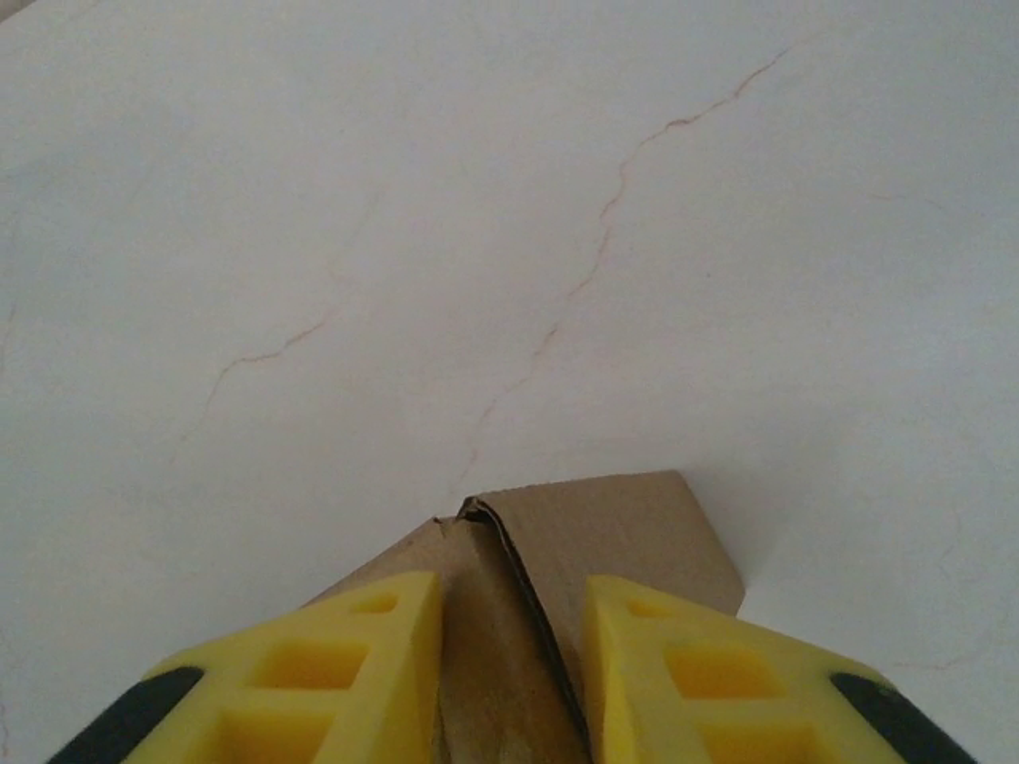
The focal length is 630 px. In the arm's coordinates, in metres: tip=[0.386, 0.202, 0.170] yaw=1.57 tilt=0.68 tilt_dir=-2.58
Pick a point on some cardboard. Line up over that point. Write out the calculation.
Cardboard: pixel (518, 553)
Going straight down, the gripper lands at: (515, 605)
Gap right in the picture ≈ -0.001 m
Gap up in the picture ≈ 0.007 m
Picture right, in the arm's axes = (cos(yaw), sin(yaw)) = (cos(1.57), sin(1.57)) = (0.001, 1.000)
Picture up, in the arm's axes = (-sin(yaw), cos(yaw)) = (-1.000, 0.001)
Move = gap right * picture right + gap up * picture up = -0.001 * (0.001, 1.000) + 0.007 * (-1.000, 0.001) = (-0.007, -0.001) m
New position = tip + move = (0.386, 0.202) + (-0.007, -0.001) = (0.379, 0.201) m
Distance to move = sqrt((-0.007)^2 + (-0.001)^2) = 0.007 m
Lined up already (within 0.02 m)? 0.007 < 0.02, so yes
